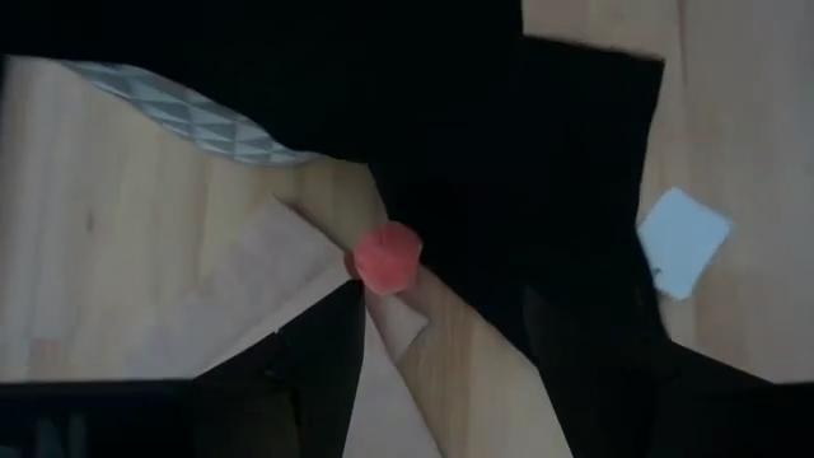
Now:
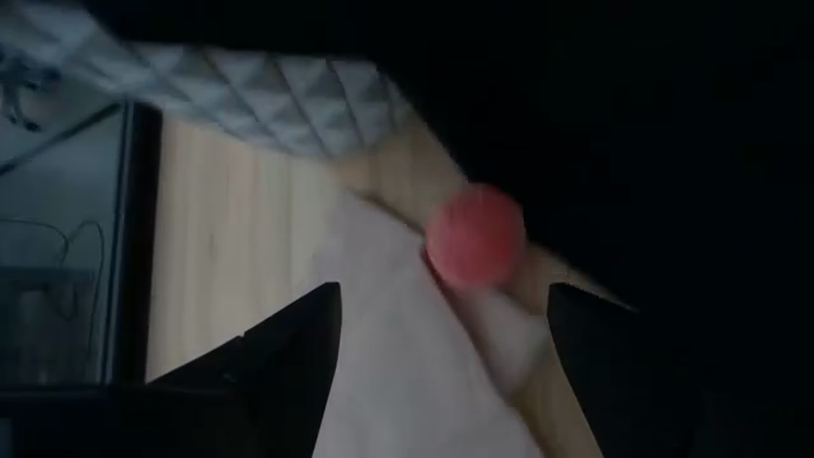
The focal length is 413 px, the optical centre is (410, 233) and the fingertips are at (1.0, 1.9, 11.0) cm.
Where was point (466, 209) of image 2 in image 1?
[394, 242]
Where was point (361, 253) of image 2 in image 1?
[285, 254]
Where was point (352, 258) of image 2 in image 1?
[275, 257]
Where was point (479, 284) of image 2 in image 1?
[389, 291]
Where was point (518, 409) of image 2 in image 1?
[401, 374]
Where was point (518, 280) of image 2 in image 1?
[411, 289]
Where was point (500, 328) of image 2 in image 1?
[396, 321]
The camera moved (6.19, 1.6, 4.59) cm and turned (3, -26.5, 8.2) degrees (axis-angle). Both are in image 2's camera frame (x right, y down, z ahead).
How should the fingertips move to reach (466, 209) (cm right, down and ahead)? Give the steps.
Match in image 1: (394, 242)
Lens distortion: small
Corrected for the turn = (394, 242) rotated by (-3, 26.5, -8.2) degrees = (599, 254)
Parallax in x = 599 - 466 = 133 px
Pixels from centre = 599 - 410 = 189 px
Depth = (focal length × move right - pixels from centre × move ahead) / parallax = (413 × 6.19 - 189 × 4.59) / 133 = (2556.47 - 867.51) / 133 = 1688.96 / 133 = 12.7 cm
Right of the camera = (x - centre x) × depth / focal length = (466 - 410) × 12.7 / 413 = 1.7 cm
Down from the camera = (y - centre y) × depth / focal length = (209 - 233) × 12.7 / 413 = -0.7 cm
Offset = (right, down, depth) - fingertips = (1.7, -0.7, 12.7) - (1.0, 1.9, 11.0) = (0.7, -2.6, 1.7) cm
Between the fingers? no
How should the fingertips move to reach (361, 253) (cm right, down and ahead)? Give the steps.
Match in image 1: (285, 254)
Lens distortion: small
Corrected for the turn = (285, 254) rotated by (-3, 26.5, -8.2) degrees = (485, 279)
Parallax in x = 485 - 361 = 124 px
Pixels from centre = 485 - 410 = 75 px
Depth = (focal length × move right - pixels from centre × move ahead) / parallax = (413 × 6.19 - 75 × 4.59) / 124 = (2556.47 - 344.25) / 124 = 2212.22 / 124 = 17.8 cm
Right of the camera = (x - centre x) × depth / focal length = (361 - 410) × 17.8 / 413 = -2.1 cm
Down from the camera = (y - centre y) × depth / focal length = (253 - 233) × 17.8 / 413 = 0.9 cm
Offset = (right, down, depth) - fingertips = (-2.1, 0.9, 17.8) - (1.0, 1.9, 11.0) = (-3.1, -1.0, 6.8) cm
Between the fingers? no
